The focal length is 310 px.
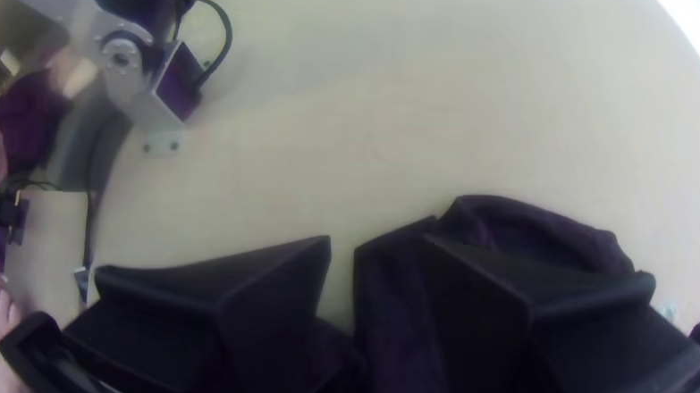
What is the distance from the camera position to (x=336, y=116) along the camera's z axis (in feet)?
0.735

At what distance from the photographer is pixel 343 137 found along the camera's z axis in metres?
0.216

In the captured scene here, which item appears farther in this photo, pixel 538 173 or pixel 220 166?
pixel 220 166

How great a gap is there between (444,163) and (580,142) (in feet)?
0.367

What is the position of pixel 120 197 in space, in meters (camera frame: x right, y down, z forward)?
(-0.226, 0.008, 0.239)

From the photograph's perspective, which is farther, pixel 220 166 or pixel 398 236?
pixel 220 166

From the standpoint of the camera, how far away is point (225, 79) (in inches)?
10.42

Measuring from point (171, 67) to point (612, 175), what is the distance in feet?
1.201

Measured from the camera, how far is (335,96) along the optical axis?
9.11 inches

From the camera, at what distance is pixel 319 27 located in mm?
269

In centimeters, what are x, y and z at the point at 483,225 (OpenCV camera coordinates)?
(7.3, 1.7, 15.9)

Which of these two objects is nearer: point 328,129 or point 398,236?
point 398,236

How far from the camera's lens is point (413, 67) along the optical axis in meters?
0.230

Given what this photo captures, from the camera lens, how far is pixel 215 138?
23.9cm

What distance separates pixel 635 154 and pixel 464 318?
23.1cm

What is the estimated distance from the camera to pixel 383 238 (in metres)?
0.183

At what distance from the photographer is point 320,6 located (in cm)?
28.4

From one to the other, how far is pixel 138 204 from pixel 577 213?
350 mm

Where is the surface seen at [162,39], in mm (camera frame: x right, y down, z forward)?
(-151, -116, 184)

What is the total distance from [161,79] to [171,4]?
0.208ft

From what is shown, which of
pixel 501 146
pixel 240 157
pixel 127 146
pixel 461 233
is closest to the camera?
pixel 461 233

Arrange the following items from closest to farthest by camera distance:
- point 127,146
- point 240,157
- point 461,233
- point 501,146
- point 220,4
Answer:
point 461,233 < point 501,146 < point 240,157 < point 127,146 < point 220,4

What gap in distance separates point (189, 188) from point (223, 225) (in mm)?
50
